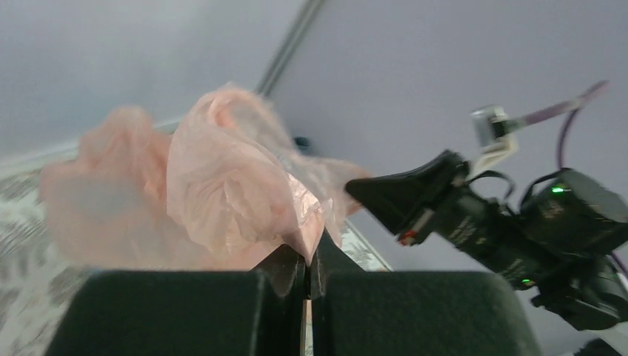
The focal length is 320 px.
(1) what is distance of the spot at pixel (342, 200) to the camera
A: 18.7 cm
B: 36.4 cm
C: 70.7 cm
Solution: B
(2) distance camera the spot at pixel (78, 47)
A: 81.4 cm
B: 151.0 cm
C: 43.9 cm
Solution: C
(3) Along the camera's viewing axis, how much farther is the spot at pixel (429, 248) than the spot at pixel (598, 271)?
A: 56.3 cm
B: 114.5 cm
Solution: A
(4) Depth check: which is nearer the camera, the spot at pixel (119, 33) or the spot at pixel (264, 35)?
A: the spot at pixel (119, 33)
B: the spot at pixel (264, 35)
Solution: A
